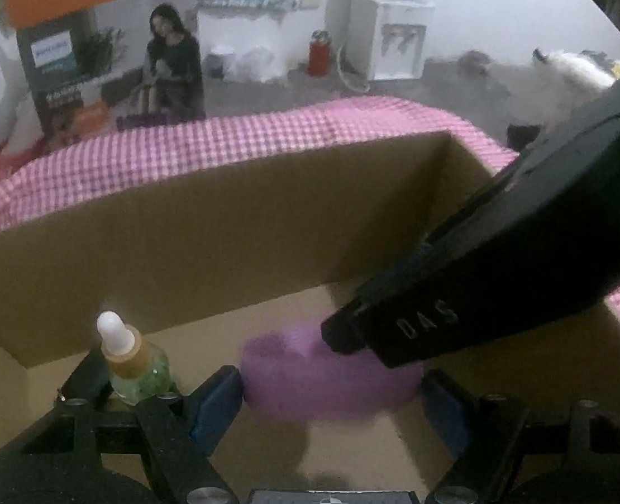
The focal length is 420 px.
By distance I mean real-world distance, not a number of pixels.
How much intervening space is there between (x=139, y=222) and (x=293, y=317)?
0.117 m

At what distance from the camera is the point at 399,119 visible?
0.429m

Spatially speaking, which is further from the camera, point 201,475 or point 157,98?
point 157,98

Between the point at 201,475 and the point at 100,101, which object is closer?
the point at 201,475

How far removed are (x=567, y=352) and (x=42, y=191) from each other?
40.8 centimetres

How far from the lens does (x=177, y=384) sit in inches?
9.21

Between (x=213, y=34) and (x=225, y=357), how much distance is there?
155.0 centimetres

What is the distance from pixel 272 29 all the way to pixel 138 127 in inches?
32.54

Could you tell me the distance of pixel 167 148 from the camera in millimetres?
355

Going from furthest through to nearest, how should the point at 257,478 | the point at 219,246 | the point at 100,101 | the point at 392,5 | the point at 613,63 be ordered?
the point at 392,5, the point at 100,101, the point at 613,63, the point at 219,246, the point at 257,478

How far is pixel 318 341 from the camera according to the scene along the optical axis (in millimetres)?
155

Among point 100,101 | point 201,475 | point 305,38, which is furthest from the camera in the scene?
point 305,38

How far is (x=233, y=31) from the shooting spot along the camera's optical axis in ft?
4.823

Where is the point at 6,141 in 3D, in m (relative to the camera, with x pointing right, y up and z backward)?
(-0.949, 0.358, -1.030)

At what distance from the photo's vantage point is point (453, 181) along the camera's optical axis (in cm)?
23.2

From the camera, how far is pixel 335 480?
19.8cm

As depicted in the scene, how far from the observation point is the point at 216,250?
0.759ft

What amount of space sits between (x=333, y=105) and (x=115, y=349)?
40.6cm

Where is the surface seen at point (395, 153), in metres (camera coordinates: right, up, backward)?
(0.047, 0.055, -0.226)

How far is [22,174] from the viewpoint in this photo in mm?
316

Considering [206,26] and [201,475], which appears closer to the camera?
[201,475]

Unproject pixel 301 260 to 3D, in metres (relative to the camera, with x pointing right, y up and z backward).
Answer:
(-0.005, -0.005, -0.261)

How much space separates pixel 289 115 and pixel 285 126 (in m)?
0.022
